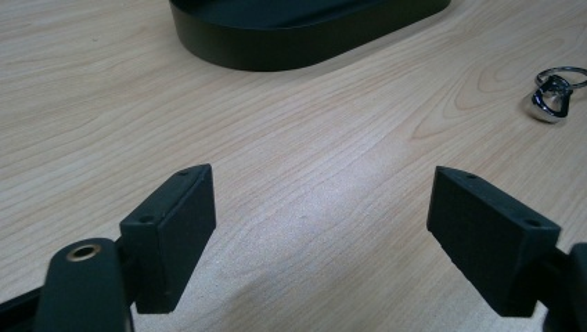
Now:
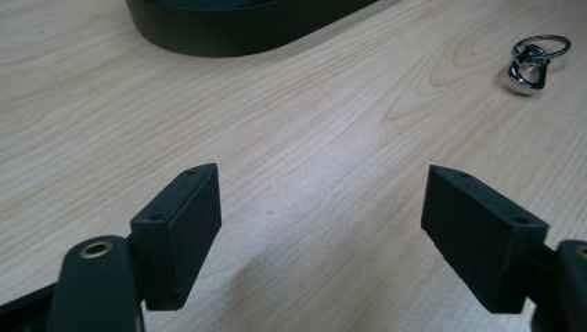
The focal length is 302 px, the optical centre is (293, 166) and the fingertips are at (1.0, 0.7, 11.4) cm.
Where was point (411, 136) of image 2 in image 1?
[438, 154]
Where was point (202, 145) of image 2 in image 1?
[242, 151]
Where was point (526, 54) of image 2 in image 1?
[550, 84]
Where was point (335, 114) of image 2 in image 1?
[366, 130]
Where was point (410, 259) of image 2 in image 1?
[437, 270]
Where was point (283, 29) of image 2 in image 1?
[317, 49]
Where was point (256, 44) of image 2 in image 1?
[292, 61]
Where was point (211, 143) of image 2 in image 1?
[249, 149]
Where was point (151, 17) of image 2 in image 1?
[194, 31]
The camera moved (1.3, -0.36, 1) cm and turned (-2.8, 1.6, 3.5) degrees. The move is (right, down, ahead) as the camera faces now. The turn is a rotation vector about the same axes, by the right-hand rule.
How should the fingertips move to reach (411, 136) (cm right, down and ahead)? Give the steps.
In image 1: (438, 154)
Lens distortion: small
Without the rotation = (438, 154) rotated by (2.8, -1.6, -3.5) degrees = (427, 131)
Disparity in x = 427 - 411 = 16 px
Pixels from centre = 427 - 293 = 134 px
Depth = (focal length * move right - pixels from centre * move ahead) / disparity = (302 * 1.3 - 134 * 1) / 16 = (392.6 - 134) / 16 = 258.6 / 16 = 16.2 cm
Right of the camera = (x - centre x) * depth / focal length = (411 - 293) * 16.2 / 302 = 6.3 cm
Down from the camera = (y - centre y) * depth / focal length = (136 - 166) * 16.2 / 302 = -1.6 cm
Offset = (right, down, depth) - fingertips = (6.3, -1.6, 16.2) - (1.0, 0.7, 11.4) = (5.3, -2.3, 4.8) cm
Would closing now pinch that exact spot? no
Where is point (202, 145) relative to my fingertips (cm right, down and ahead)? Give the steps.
In image 1: (242, 151)
Lens distortion: small
Without the rotation = (242, 151) rotated by (2.8, -1.6, -3.5) degrees = (232, 139)
Disparity in x = 232 - 202 = 30 px
Pixels from centre = 232 - 293 = -61 px
Depth = (focal length * move right - pixels from centre * move ahead) / disparity = (302 * 1.3 - (-61) * 1) / 30 = (392.6 - (-61)) / 30 = 453.6 / 30 = 15.1 cm
Right of the camera = (x - centre x) * depth / focal length = (202 - 293) * 15.1 / 302 = -4.5 cm
Down from the camera = (y - centre y) * depth / focal length = (145 - 166) * 15.1 / 302 = -1.0 cm
Offset = (right, down, depth) - fingertips = (-4.5, -1.0, 15.1) - (1.0, 0.7, 11.4) = (-5.5, -1.7, 3.7) cm
Would closing now pinch that exact spot? no
